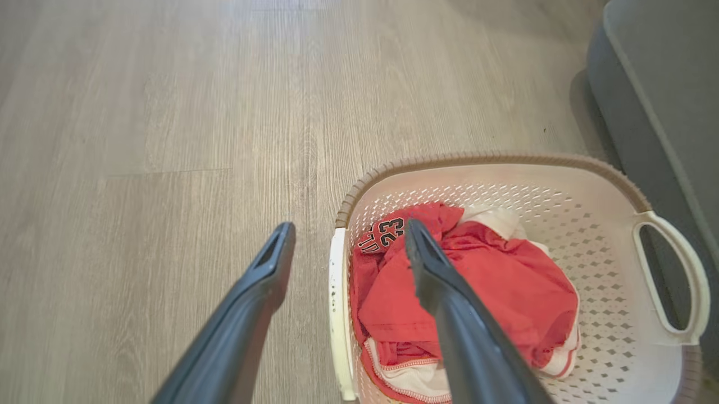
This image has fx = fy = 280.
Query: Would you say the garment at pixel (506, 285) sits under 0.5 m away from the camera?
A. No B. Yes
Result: B. Yes
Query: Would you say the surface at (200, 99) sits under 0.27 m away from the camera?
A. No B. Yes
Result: A. No
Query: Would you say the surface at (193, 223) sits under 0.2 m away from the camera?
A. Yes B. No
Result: B. No
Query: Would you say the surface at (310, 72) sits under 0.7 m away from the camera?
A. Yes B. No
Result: A. Yes
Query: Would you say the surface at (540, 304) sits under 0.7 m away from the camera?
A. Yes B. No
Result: A. Yes
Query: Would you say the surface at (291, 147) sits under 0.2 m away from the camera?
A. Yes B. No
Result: B. No
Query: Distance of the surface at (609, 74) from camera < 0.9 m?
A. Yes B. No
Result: A. Yes
